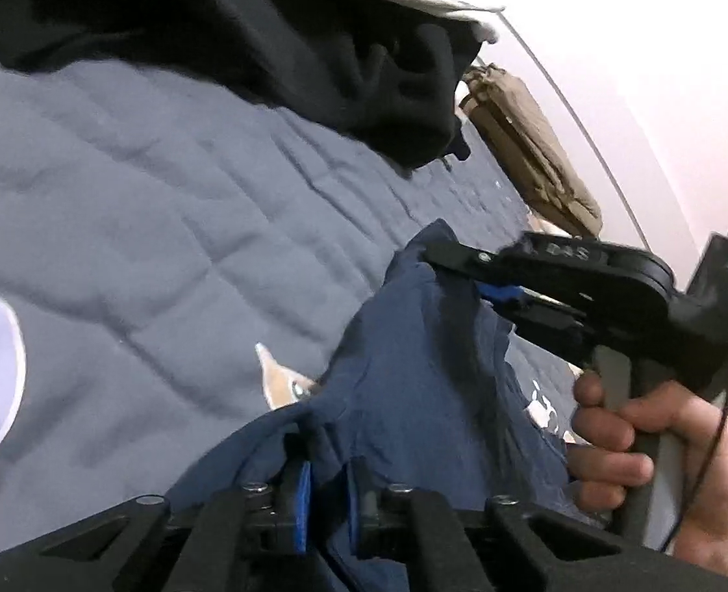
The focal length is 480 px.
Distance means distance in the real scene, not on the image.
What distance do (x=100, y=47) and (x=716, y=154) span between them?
1.912 metres

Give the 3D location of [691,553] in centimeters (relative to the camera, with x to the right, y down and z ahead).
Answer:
(17.0, 12.3, 17.9)

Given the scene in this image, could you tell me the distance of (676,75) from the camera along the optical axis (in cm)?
131.9

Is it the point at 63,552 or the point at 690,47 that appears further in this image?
the point at 690,47

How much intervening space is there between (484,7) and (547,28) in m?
1.287

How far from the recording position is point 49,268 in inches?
4.64

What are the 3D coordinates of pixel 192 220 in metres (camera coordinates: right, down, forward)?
(-0.066, -0.030, 0.180)

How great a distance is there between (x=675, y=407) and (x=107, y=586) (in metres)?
0.234

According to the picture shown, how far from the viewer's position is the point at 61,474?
9.4 centimetres

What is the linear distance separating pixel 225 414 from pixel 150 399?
2.7 cm

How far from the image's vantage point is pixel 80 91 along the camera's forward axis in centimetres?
15.9

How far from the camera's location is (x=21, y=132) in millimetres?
128

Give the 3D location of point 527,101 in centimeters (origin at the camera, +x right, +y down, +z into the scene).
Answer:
(46.4, -55.6, 124.2)

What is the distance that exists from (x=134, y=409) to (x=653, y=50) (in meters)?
1.841

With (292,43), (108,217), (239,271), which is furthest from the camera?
(292,43)

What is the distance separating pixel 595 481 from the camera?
218mm

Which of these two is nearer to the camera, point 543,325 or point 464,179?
point 543,325

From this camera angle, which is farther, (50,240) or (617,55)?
(617,55)

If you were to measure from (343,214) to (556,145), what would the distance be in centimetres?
121.1

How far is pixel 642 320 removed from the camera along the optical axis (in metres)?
0.204

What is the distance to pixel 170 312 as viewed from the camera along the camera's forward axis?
0.149 meters

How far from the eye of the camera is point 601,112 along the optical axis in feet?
4.692

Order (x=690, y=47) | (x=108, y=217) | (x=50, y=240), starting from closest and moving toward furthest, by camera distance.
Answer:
(x=50, y=240), (x=108, y=217), (x=690, y=47)
